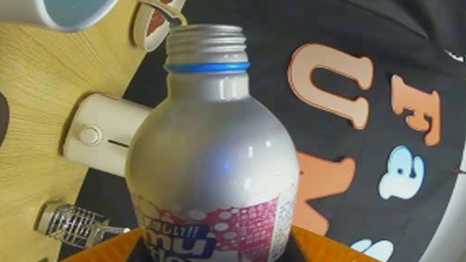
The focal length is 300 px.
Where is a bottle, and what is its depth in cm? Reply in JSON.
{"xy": [211, 169], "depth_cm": 9.2}
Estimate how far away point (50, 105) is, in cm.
32.6
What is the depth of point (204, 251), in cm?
10.0
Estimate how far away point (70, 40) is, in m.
0.306
